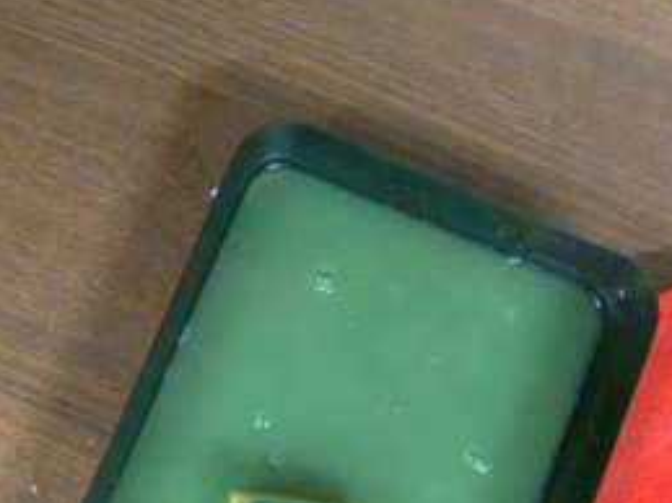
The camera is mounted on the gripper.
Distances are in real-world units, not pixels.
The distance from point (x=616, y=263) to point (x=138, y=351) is 8.2 inches.
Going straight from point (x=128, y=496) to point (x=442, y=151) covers 8.6 inches.
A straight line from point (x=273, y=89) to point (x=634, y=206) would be 7.1 inches long.
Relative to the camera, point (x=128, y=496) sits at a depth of 13.7 inches.
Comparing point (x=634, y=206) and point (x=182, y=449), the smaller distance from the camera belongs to point (x=182, y=449).
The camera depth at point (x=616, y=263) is 14.7 inches.
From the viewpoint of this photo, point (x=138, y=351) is 14.6 inches away.
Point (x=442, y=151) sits 16.5 inches from the camera.
